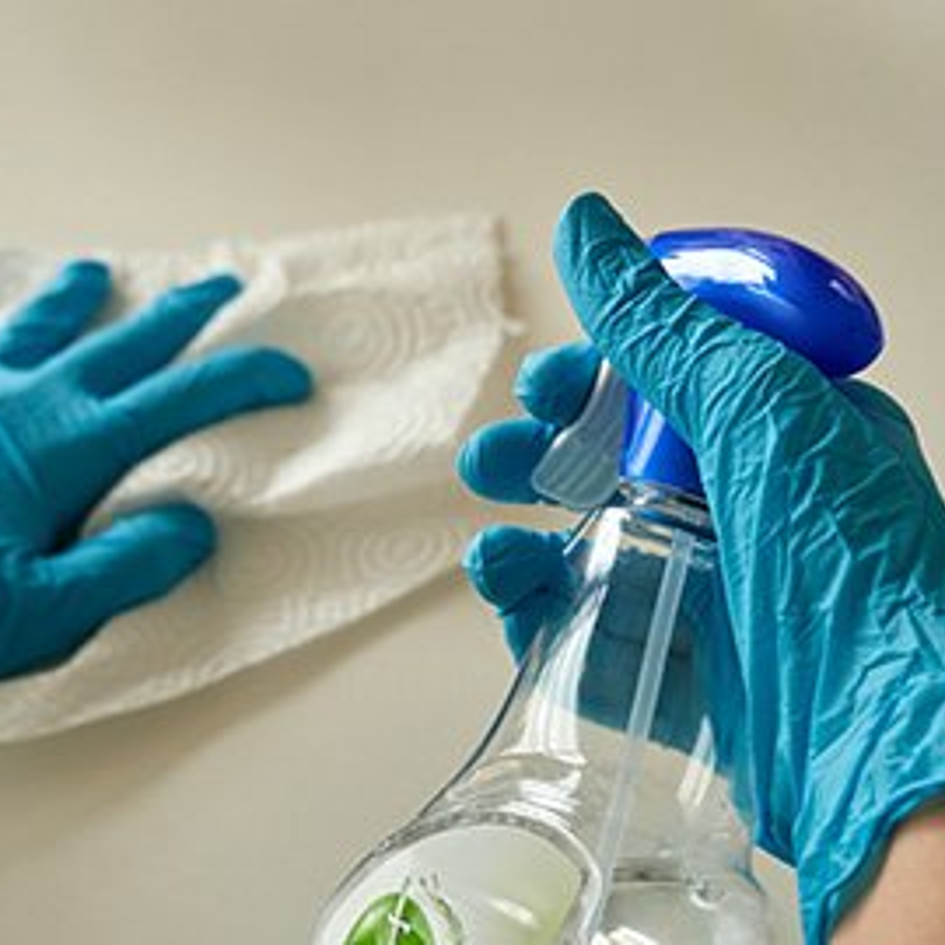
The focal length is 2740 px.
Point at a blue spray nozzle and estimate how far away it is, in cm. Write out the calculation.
Pixel: (761, 306)
Edge pixels: (621, 474), (824, 257)
Size in pixels = √((824 - 621)² + (474 - 257)²) = 297 px
Actual size ≈ 6.7 cm
Depth = focal length · actual size / size in pixels = 2740 · 6.7 / 297 = 61.8 cm
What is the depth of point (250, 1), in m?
0.950
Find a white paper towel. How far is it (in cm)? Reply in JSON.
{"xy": [257, 477], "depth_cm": 82.2}
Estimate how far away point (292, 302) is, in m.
0.856
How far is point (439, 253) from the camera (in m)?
0.860
